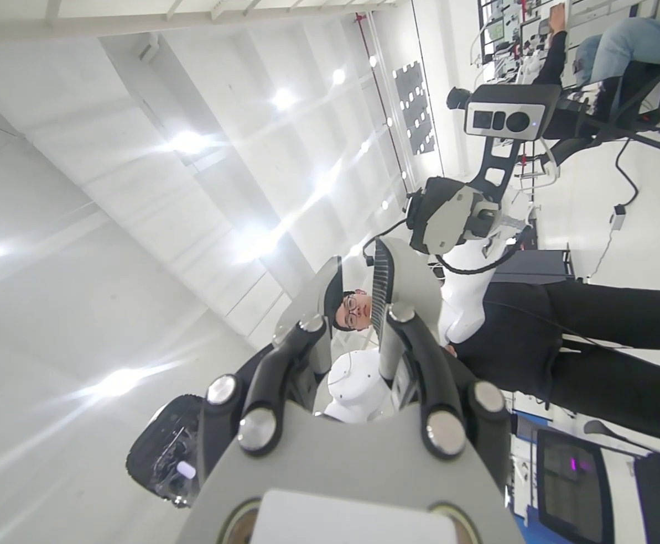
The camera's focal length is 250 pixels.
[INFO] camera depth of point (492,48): 13.9 feet.
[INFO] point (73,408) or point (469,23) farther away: Point (469,23).
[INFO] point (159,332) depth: 11.0 feet.
